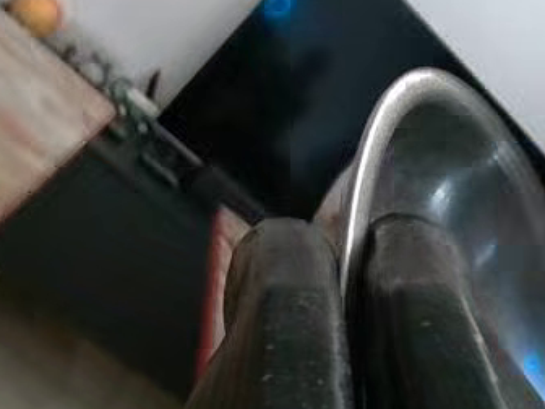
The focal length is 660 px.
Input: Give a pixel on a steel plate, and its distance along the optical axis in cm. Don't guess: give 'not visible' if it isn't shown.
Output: (x=487, y=254), 20.7 centimeters
